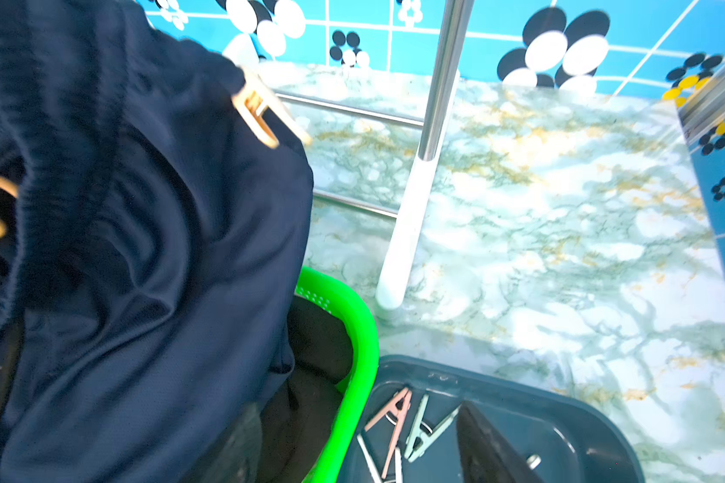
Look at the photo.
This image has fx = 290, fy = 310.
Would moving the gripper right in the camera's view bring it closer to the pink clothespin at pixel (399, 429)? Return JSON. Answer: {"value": "yes"}
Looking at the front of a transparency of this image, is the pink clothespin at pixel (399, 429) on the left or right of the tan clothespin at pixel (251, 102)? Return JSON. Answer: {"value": "right"}
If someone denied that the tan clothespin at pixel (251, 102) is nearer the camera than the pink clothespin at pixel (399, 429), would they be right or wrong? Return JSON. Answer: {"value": "wrong"}
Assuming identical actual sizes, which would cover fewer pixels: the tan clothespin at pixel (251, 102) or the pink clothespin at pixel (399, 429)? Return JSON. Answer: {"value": "the pink clothespin"}
